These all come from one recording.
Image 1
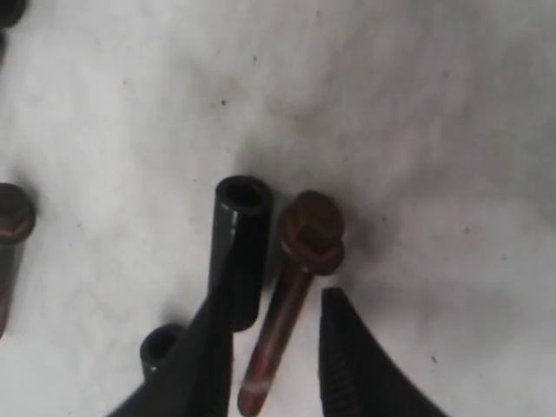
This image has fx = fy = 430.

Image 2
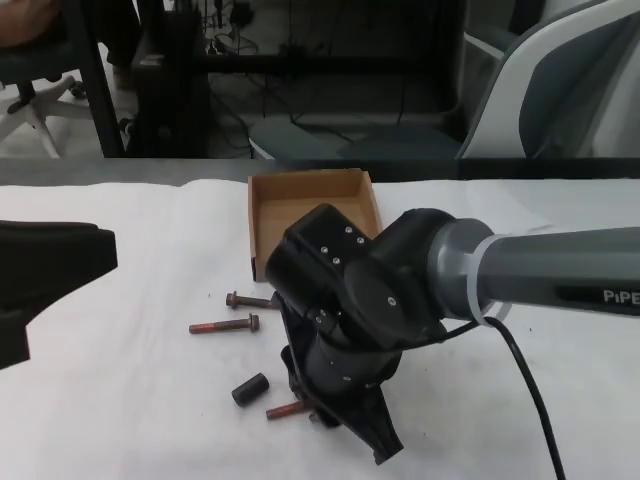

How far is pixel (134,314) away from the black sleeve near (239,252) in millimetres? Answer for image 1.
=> 62
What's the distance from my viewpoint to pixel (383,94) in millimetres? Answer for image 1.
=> 97
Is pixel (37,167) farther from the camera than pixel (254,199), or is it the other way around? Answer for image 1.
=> pixel (37,167)
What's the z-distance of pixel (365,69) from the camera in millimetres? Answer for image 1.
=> 96
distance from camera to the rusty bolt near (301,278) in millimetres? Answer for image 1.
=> 105
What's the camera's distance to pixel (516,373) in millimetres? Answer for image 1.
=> 117
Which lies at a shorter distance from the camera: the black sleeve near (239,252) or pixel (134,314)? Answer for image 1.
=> black sleeve near (239,252)
